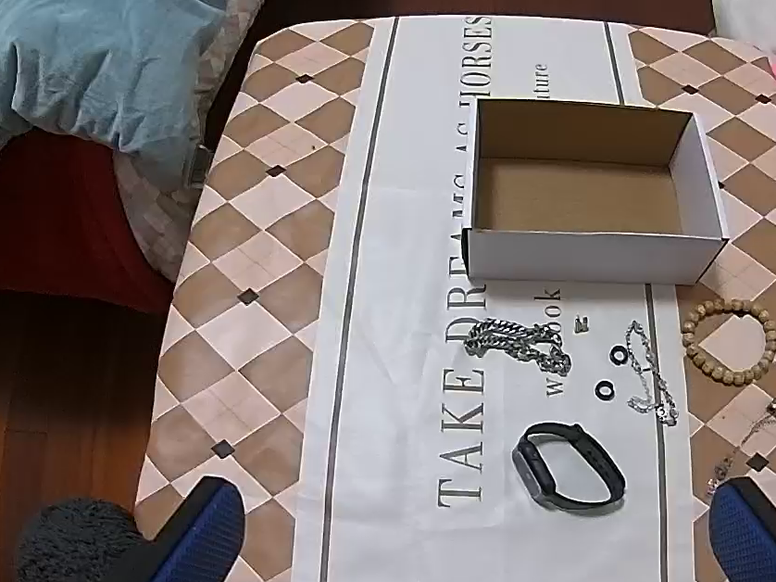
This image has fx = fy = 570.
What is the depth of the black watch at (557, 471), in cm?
38.4
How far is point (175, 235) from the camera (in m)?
0.566
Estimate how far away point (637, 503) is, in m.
0.361
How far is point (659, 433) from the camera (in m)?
0.380
